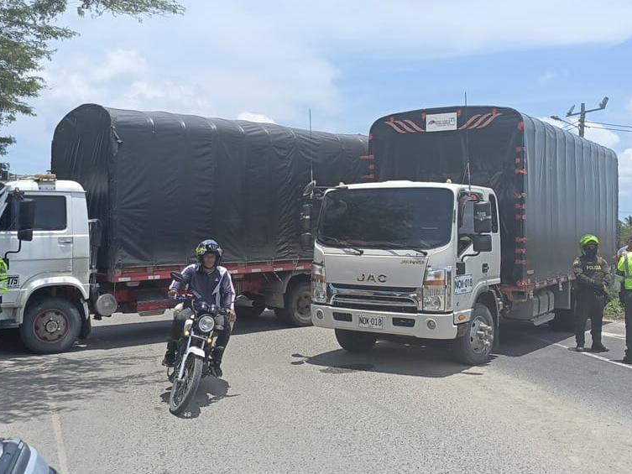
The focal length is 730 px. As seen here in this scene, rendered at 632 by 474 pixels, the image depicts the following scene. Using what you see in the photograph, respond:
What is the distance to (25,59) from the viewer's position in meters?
9.76

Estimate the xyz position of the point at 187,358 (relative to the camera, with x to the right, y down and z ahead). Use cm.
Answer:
(-121, 115, 696)

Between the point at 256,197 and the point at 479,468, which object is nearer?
the point at 479,468

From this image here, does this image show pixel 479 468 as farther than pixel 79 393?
No

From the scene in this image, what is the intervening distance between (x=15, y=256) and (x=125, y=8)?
3.56 metres

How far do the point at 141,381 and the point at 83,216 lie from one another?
315 centimetres

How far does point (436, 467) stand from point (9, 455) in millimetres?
3615

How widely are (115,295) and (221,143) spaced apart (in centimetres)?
293

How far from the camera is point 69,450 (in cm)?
574

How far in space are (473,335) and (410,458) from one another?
399cm

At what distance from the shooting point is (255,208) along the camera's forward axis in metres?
12.3

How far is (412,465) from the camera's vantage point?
17.5 ft

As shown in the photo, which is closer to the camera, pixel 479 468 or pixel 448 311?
pixel 479 468

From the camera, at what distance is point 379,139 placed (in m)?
10.8

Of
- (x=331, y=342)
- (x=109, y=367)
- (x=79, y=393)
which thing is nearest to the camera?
(x=79, y=393)

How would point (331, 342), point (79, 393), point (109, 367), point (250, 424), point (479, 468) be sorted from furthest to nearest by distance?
point (331, 342)
point (109, 367)
point (79, 393)
point (250, 424)
point (479, 468)

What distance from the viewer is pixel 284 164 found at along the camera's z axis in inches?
502

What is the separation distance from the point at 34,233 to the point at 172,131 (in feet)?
8.36

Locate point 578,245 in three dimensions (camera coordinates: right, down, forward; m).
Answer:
(4.45, 0.14, 12.36)

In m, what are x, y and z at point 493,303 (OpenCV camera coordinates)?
(2.37, 0.88, 9.76)

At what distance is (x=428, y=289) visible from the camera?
858 cm

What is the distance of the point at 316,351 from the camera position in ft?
34.5

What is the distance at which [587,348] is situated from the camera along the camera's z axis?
11095 millimetres
